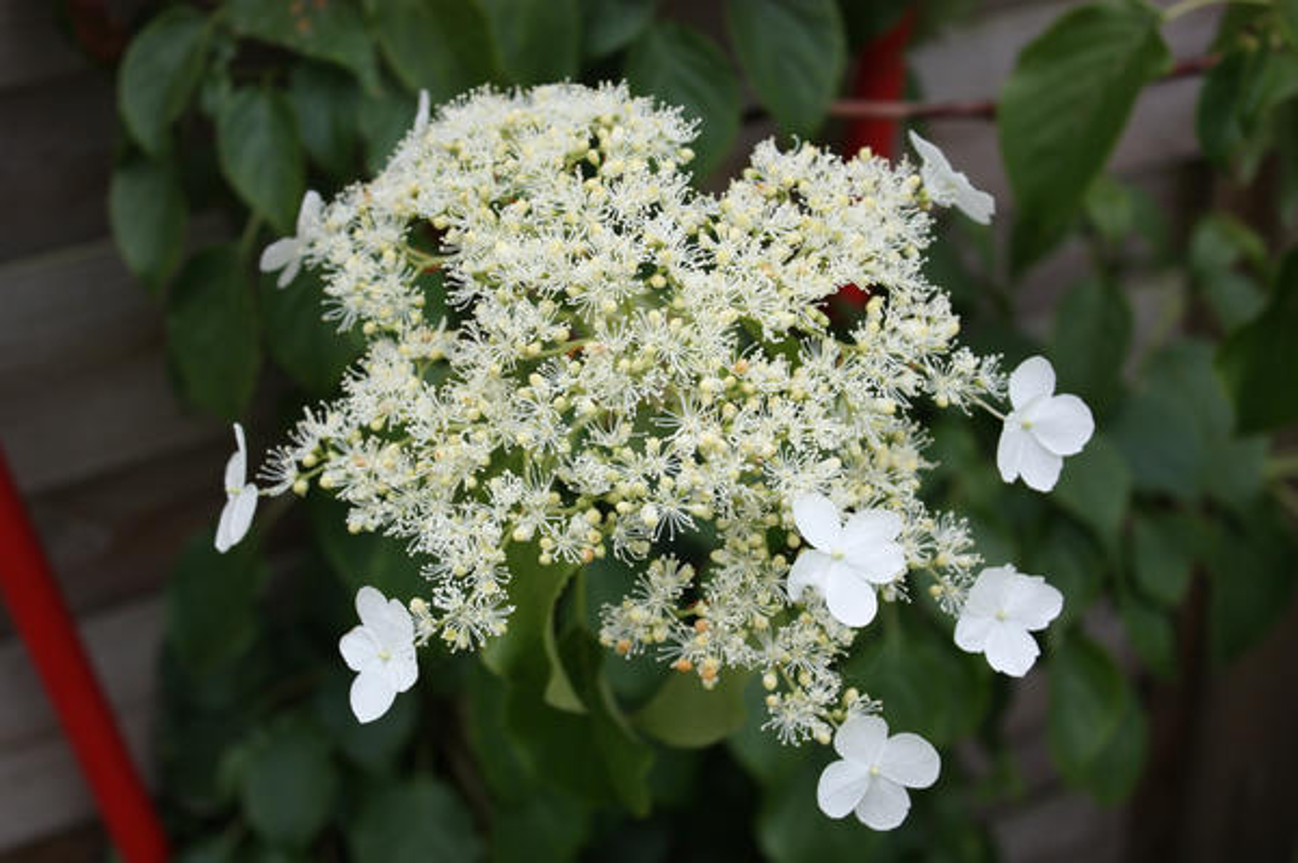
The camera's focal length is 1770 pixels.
Compute the depth of the small white floret at (1041, 427) in camera coordinates.
Options: 42.1 cm | 60.6 cm

42.1 cm

Camera-to-white flower with yellow center at (846, 556) range?
Options: 27.9 cm | 56.6 cm | 39.7 cm

39.7 cm

What depth would a depth sensor at the camera report for the green leaf at (215, 334)?
Options: 62.2 cm | 97.7 cm

62.2 cm

From the camera, how far is the surface at (379, 662)?
Options: 21.5 cm | 41.1 cm

41.1 cm

